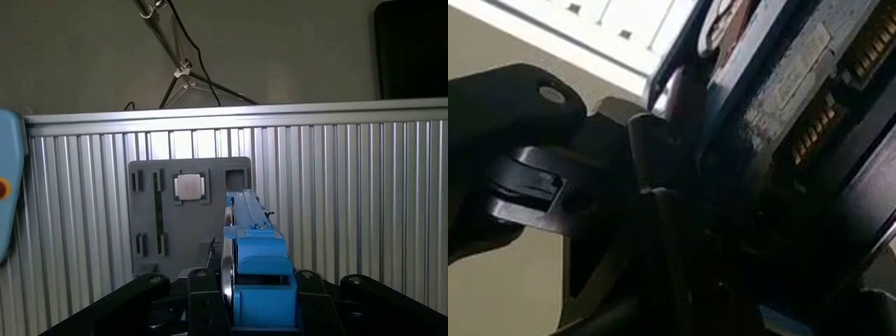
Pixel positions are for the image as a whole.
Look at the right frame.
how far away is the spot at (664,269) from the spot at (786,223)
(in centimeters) 2.8 centimeters
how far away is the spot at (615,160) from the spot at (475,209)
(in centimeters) 2.4 centimeters
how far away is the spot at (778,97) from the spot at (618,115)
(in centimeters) 3.2 centimeters
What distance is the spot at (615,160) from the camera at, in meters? 0.110 meters
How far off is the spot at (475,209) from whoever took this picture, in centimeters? 10.0 centimeters
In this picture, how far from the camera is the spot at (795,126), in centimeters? 10.1 centimeters
